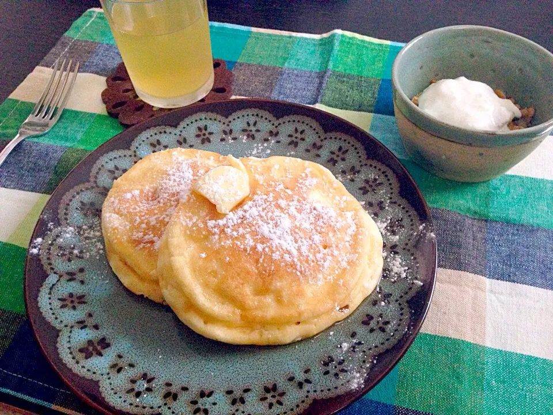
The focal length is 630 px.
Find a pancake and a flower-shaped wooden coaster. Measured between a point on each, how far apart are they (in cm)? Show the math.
Pancake: pixel (270, 257), depth ~ 33.6 cm
Flower-shaped wooden coaster: pixel (142, 110), depth ~ 48.0 cm
Gap across the image ~ 14.2 cm
Depth gap = 48.0 - 33.6 = 14.4 cm
Distance = sqrt(gap across the image**2 + depth gap**2) = sqrt(14.2**2 + 14.4**2) = 20.2 cm
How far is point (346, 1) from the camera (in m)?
0.60
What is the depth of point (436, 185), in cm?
42.7
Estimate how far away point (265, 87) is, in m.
0.51
